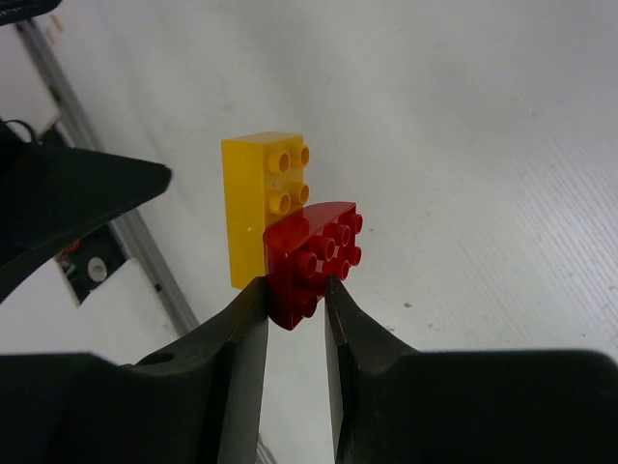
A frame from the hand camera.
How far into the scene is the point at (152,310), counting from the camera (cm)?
Roughly 43.4 centimetres.
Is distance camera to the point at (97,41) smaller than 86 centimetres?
yes
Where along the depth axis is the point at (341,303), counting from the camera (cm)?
About 11.1 centimetres from the camera.
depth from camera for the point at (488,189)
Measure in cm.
Close to 29.0 centimetres.
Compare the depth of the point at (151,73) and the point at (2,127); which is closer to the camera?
The point at (2,127) is nearer the lens.
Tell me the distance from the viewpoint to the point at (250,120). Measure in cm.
It's 36.4 centimetres away.
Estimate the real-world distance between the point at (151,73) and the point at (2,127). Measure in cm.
Just about 26.0 centimetres.
